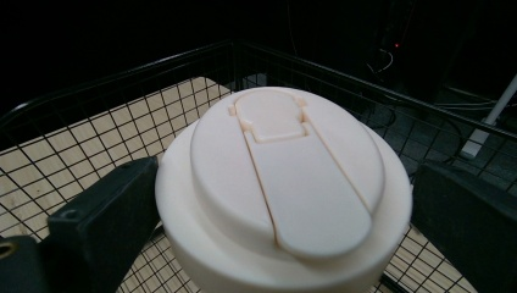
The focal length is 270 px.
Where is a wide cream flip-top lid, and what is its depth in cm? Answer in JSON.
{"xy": [282, 171], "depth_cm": 6.4}
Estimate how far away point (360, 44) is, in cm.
136.3
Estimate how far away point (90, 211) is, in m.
0.06
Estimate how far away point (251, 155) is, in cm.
6.9
